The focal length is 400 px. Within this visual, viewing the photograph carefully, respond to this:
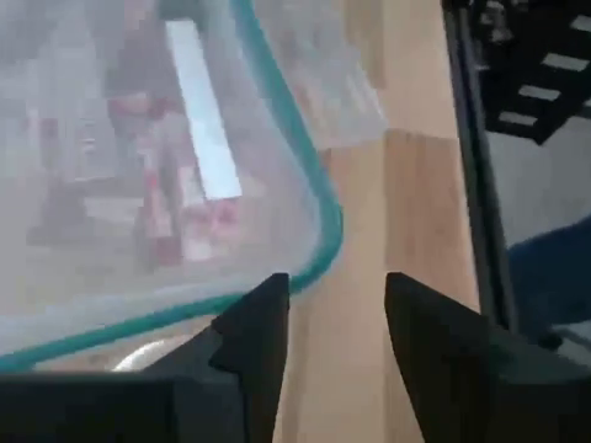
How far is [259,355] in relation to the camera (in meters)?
0.07

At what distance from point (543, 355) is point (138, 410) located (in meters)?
0.06

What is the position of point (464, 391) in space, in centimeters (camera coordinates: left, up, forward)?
(-2.8, -2.9, 6.6)

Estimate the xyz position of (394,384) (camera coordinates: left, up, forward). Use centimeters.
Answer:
(-4.8, -7.9, 19.1)

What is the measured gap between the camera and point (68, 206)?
0.726 feet

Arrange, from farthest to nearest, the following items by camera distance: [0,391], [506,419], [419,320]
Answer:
[419,320] → [506,419] → [0,391]

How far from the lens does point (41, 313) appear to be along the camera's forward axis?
0.18 metres

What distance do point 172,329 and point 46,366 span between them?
0.178ft

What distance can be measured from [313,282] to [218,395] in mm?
169

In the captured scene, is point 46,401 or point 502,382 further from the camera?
point 502,382

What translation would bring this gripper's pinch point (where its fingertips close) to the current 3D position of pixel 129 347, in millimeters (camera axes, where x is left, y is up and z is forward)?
(88, -38, 73)

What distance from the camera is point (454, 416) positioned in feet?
0.23

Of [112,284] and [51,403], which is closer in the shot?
[51,403]

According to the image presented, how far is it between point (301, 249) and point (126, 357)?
0.343 ft

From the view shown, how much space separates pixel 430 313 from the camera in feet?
0.26

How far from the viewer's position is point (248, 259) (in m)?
0.22

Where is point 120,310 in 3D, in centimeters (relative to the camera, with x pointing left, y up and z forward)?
(8.3, -4.2, 18.9)

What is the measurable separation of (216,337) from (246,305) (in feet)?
0.05

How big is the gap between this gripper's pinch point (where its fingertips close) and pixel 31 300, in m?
0.16

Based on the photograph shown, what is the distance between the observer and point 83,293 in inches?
7.50

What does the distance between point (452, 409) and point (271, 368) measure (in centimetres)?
3.4

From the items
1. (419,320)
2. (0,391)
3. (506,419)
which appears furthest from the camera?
(419,320)

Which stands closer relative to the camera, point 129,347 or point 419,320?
point 419,320

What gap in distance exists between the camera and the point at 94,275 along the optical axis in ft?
0.65

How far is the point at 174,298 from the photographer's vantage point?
0.20m

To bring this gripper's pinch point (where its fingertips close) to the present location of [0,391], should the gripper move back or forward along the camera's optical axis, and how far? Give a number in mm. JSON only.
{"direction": "back", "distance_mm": 75}
